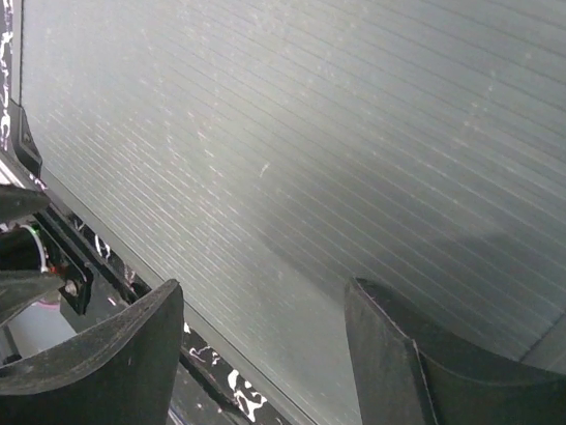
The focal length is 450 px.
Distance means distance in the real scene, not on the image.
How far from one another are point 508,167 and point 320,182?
6.0cm

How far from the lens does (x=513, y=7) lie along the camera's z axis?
113 millimetres

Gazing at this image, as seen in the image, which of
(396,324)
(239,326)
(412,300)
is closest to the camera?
(396,324)

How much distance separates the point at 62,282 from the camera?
12.12 inches

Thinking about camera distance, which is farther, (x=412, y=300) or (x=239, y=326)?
(x=239, y=326)

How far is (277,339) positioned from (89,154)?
14.9 cm

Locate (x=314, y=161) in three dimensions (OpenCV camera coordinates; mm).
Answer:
(11, -18, 156)

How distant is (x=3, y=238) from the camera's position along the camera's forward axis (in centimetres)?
49.2

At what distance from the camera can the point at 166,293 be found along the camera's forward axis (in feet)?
0.401

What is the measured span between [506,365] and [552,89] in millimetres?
70

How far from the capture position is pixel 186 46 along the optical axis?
0.603 ft

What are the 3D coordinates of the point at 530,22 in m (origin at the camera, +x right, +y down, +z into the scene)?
(0.060, -0.046, 0.111)

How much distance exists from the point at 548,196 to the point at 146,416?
4.29 inches

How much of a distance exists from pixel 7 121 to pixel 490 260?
0.573 m

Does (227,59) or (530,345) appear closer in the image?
(530,345)

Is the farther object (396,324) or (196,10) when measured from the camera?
(196,10)

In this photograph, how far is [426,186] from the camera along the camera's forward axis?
0.437 feet

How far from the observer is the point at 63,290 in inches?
21.12

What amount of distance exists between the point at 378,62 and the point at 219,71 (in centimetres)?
6.7

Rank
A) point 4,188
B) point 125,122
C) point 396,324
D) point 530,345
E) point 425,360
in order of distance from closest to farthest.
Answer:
point 425,360, point 396,324, point 530,345, point 125,122, point 4,188

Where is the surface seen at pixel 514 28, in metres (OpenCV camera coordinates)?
(0.057, -0.045, 0.113)

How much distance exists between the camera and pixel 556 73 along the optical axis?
10.8 centimetres

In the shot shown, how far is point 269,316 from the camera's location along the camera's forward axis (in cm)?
18.3
